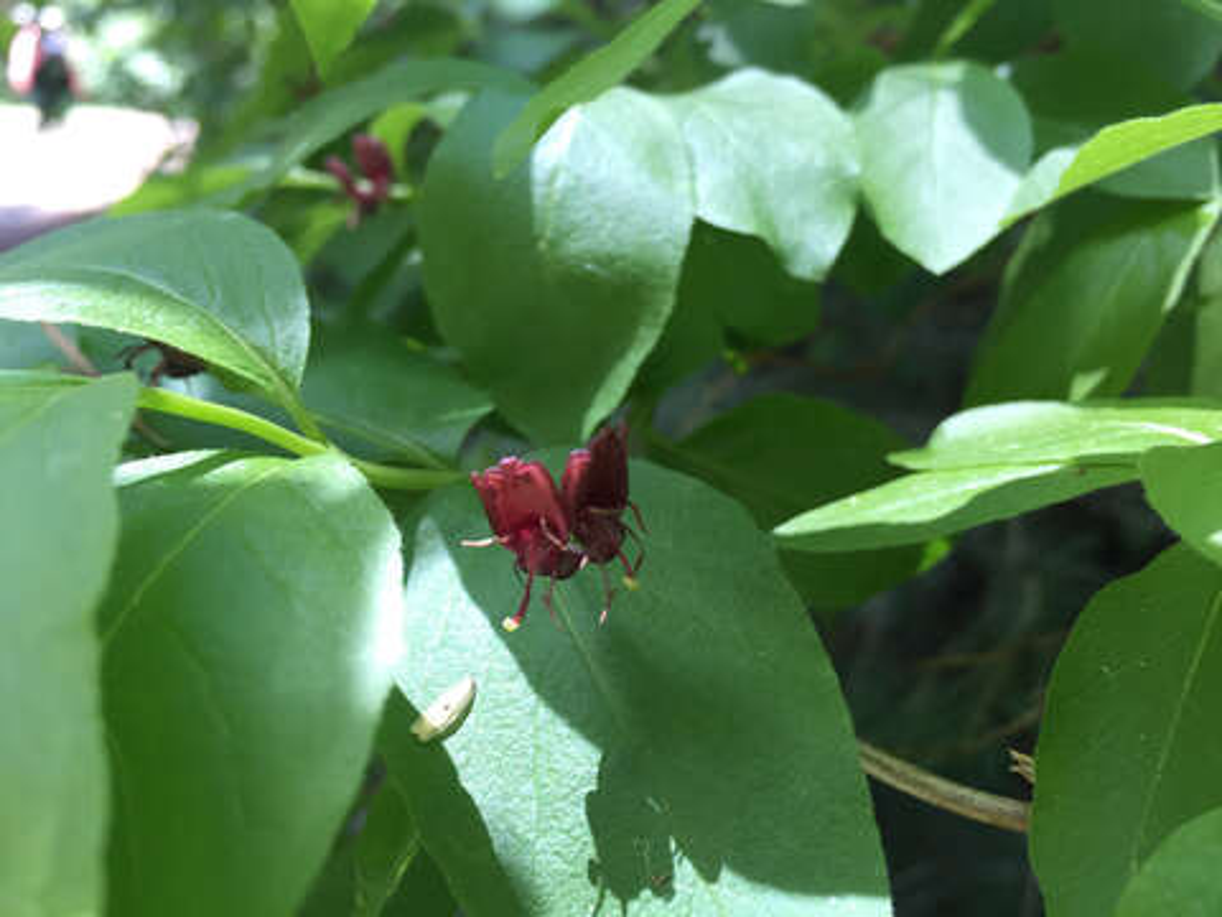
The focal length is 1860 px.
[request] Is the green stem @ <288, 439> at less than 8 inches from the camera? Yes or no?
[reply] yes
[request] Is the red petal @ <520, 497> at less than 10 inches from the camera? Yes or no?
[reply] yes
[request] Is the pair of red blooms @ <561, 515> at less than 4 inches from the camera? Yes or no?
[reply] no
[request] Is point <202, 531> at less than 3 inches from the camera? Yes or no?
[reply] no
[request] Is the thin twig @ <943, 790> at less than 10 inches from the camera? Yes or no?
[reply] yes
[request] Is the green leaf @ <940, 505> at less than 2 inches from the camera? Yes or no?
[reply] no
